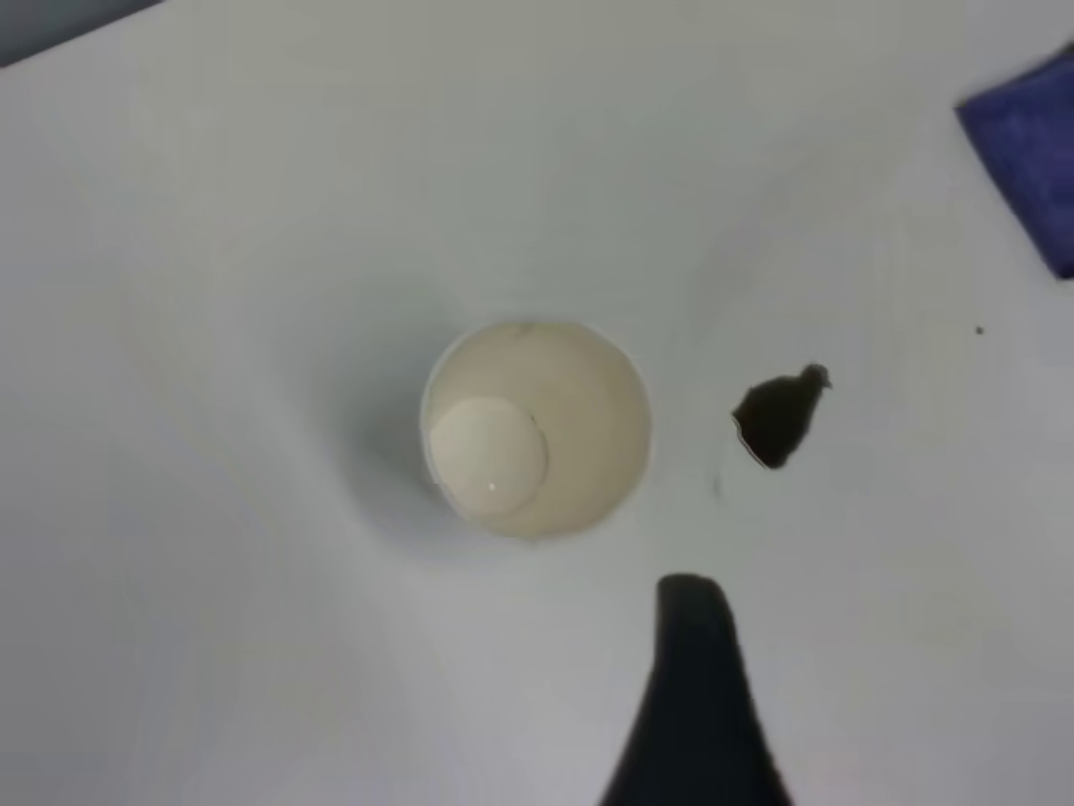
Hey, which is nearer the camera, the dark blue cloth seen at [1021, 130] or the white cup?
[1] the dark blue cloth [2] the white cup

2

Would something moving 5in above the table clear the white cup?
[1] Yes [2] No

1

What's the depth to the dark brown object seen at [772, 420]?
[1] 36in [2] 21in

2

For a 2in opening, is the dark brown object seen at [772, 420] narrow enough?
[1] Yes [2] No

1

